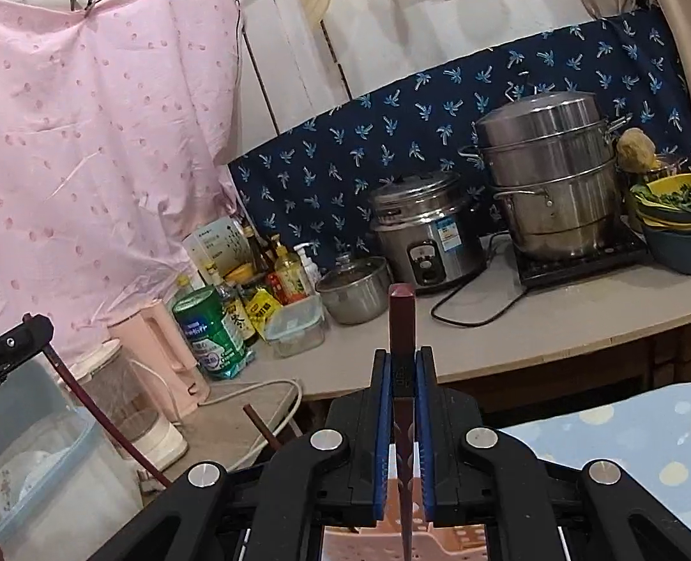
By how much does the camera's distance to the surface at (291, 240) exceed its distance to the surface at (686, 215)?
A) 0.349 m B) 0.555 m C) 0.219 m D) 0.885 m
D
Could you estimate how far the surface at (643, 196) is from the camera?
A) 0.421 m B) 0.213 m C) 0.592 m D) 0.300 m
C
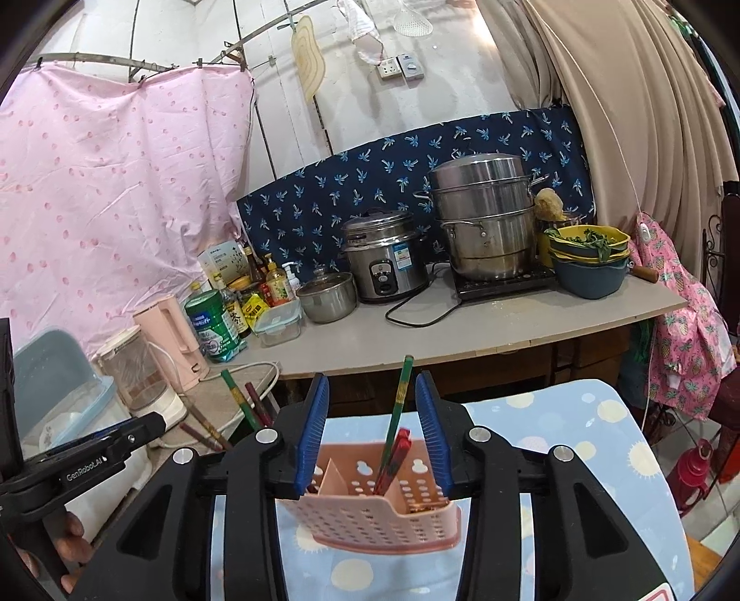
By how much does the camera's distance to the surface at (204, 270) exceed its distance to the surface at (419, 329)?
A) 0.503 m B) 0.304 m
B
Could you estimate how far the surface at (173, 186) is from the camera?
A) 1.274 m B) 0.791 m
B
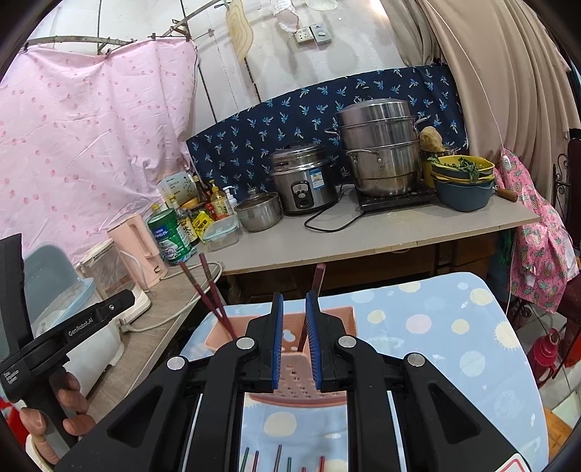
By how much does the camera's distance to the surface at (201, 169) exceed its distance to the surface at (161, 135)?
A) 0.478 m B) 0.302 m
B
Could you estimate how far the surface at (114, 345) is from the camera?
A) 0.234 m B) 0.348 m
B
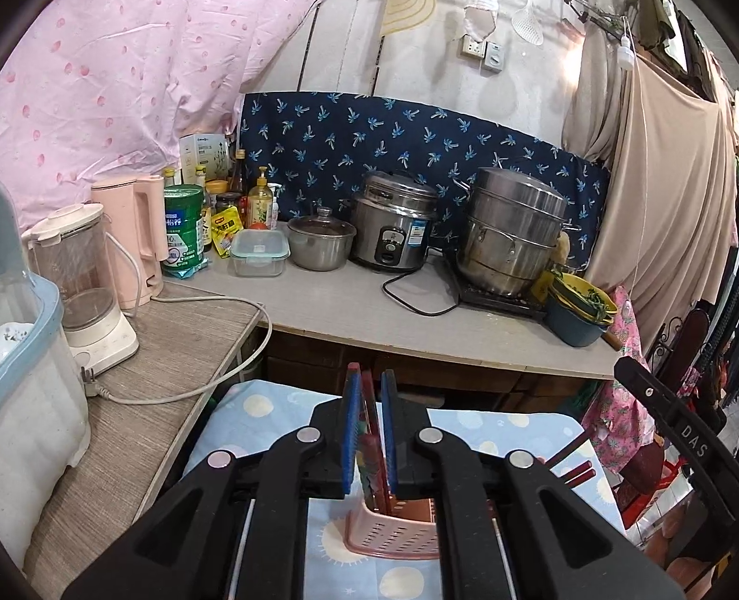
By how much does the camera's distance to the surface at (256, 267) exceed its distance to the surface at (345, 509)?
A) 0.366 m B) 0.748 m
A
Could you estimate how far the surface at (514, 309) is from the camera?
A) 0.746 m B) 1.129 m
A
